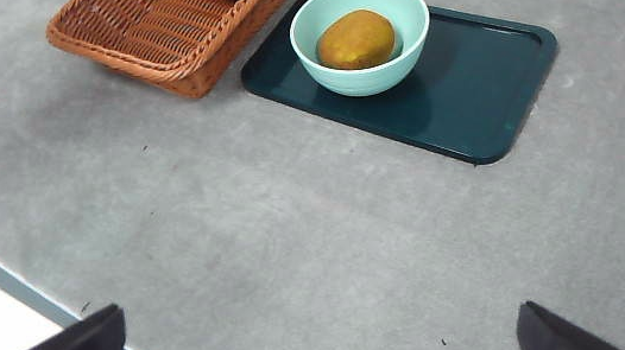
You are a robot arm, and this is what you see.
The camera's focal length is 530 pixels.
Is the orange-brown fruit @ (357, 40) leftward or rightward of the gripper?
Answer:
right
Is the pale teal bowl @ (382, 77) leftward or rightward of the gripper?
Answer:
right
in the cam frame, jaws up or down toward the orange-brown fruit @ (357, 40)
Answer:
up
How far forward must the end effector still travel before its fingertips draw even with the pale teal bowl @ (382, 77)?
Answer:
0.345 m
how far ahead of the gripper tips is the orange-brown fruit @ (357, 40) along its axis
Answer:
0.375 m
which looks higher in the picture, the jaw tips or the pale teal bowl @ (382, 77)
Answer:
the pale teal bowl @ (382, 77)
